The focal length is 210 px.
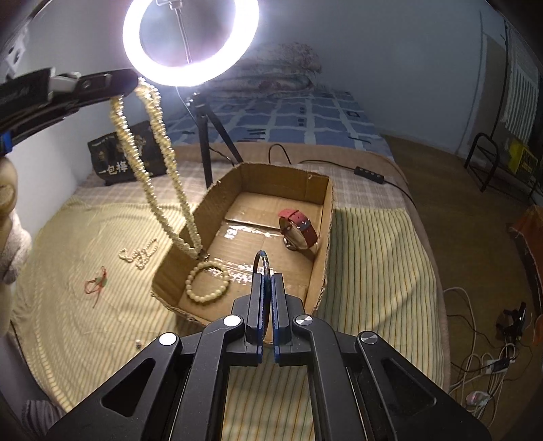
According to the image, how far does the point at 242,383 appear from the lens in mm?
182

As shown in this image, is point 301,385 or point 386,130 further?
point 386,130

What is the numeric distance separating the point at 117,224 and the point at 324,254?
1.325 feet

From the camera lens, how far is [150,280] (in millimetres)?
273

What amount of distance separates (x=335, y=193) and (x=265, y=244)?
0.581 ft

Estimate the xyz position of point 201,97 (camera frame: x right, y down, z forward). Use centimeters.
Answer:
(-12.4, -24.5, 33.0)

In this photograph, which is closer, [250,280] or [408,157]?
[250,280]

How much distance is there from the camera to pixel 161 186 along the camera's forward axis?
0.439 m

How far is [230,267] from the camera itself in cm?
28.1

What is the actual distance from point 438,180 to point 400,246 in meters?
1.176

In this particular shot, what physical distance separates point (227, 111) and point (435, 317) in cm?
98.8

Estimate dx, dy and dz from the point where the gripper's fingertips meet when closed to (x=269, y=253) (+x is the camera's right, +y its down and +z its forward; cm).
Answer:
(0.2, 0.3, 16.5)

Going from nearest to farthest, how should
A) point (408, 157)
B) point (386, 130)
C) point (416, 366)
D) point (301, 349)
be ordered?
point (301, 349)
point (416, 366)
point (408, 157)
point (386, 130)

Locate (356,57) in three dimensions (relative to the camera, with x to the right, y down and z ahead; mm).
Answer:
(622, -1169, 1003)

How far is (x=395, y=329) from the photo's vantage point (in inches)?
8.00

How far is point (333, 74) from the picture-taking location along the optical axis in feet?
3.747

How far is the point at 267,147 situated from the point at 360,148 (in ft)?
0.897

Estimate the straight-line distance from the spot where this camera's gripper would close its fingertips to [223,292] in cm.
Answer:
14.3

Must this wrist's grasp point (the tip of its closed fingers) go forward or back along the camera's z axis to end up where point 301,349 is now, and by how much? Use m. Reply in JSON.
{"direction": "back", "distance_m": 0.063}

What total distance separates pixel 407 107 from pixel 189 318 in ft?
5.980

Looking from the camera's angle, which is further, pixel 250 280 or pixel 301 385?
pixel 250 280

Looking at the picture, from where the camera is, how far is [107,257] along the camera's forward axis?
1.005 ft

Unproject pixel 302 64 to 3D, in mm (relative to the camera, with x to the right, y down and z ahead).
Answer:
(171, -770, 771)

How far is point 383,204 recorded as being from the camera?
1.160 feet

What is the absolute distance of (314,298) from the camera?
0.202 meters

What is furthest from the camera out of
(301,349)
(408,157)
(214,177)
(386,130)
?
(386,130)

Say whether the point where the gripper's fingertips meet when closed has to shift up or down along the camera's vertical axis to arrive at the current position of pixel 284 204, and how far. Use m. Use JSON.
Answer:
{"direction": "up", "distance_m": 0.073}
